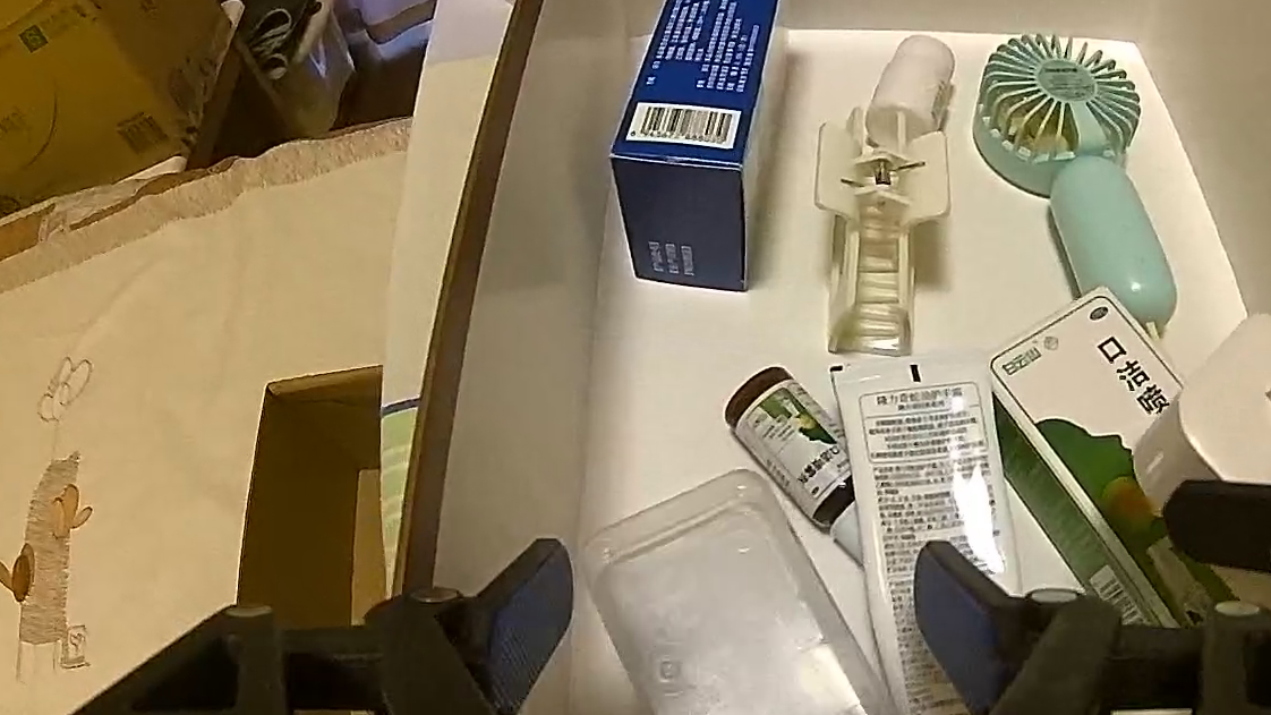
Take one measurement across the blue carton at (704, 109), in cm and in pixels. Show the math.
Actual span ≈ 4.2 cm
Endpoints: (629, 100), (765, 118)
Span in pixels = √((765 - 629)² + (118 - 100)²) = 137 px
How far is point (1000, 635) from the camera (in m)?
0.103
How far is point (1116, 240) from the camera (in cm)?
26.5
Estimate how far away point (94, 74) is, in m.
0.663
